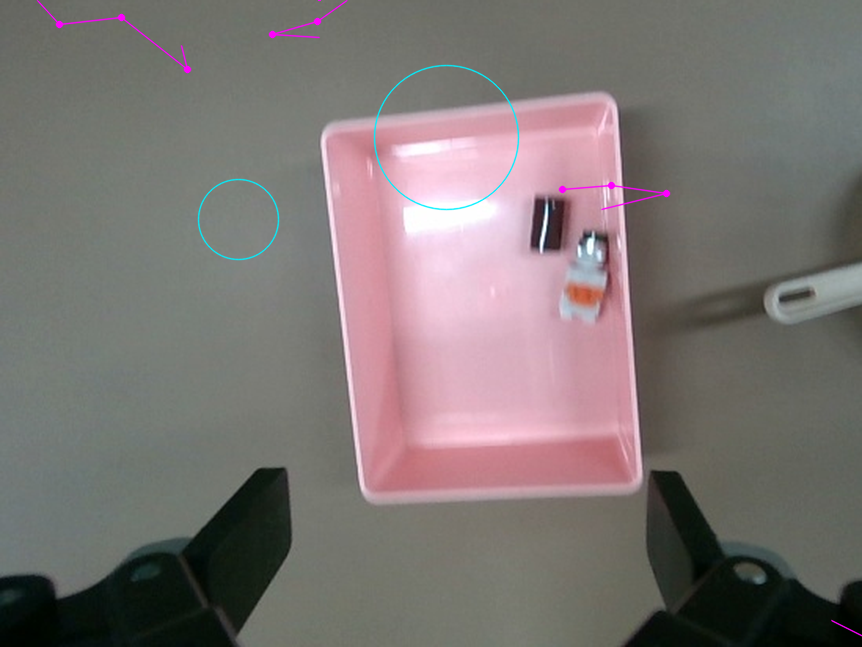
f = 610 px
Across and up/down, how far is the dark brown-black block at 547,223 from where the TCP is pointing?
right: 1.8 inches; up: 3.0 inches
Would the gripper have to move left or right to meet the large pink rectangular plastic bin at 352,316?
left
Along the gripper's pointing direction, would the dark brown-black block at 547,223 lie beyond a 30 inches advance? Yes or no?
no
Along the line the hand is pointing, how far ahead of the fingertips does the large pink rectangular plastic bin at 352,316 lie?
14.8 inches
